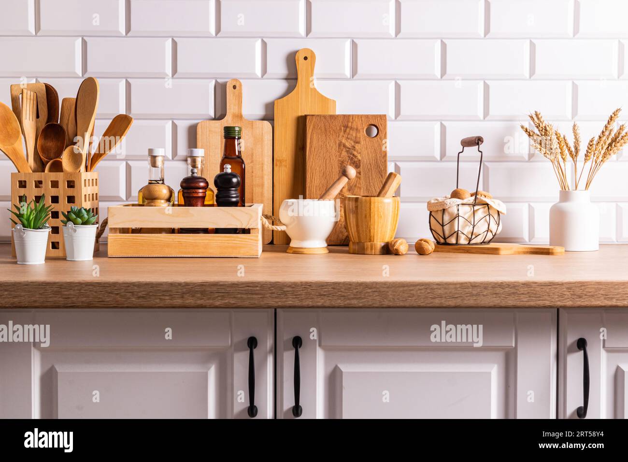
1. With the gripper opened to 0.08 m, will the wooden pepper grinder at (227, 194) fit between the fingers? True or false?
true
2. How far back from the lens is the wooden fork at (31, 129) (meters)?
1.7 m
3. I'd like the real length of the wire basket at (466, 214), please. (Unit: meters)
0.2 m
